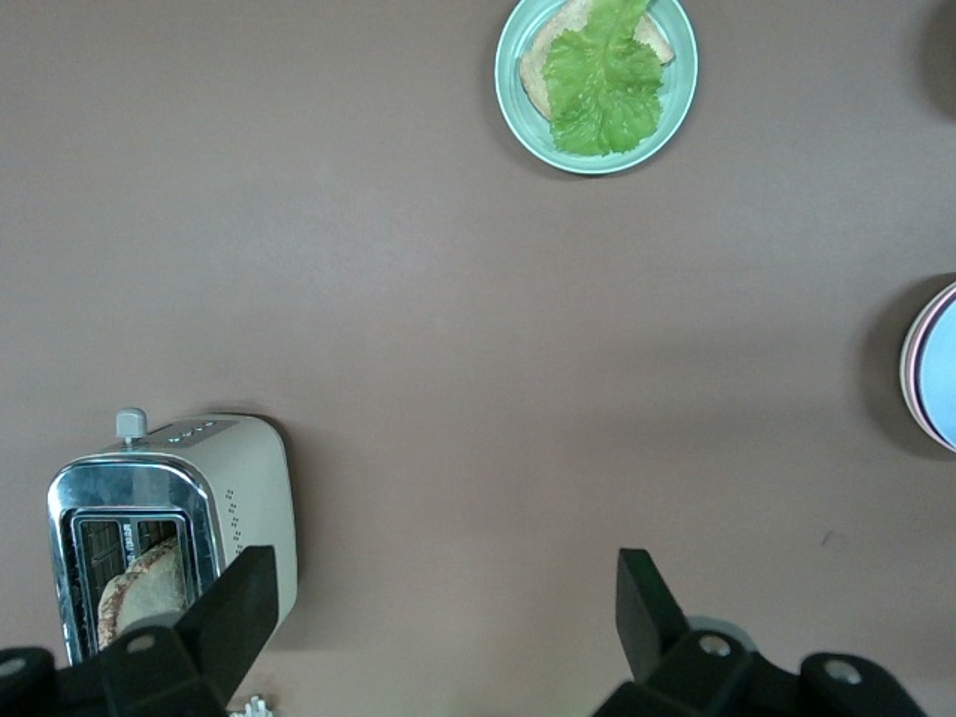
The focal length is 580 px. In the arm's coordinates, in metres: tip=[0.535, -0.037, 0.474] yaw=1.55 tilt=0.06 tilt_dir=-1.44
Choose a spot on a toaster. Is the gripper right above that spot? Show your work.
Toaster: pixel (241, 495)
Spot straight below the gripper: (498, 381)
Offset right in the picture ~ -0.238 m
Offset up in the picture ~ -0.090 m
Picture right, in the arm's axes = (cos(yaw), sin(yaw)) = (cos(1.55), sin(1.55)) = (0.021, 1.000)
Picture up, in the arm's axes = (-sin(yaw), cos(yaw)) = (-1.000, 0.021)
Move = offset right * picture right + offset up * picture up = -0.238 * (0.021, 1.000) + (-0.090) * (-1.000, 0.021) = (0.085, -0.240) m
Goal = tip + move = (0.535, -0.037) + (0.085, -0.240) = (0.620, -0.277) m
Distance to move = sqrt(0.085**2 + (-0.240)**2) = 0.255 m
Lined up (within 0.02 m)? 0.255 >= 0.02, so no
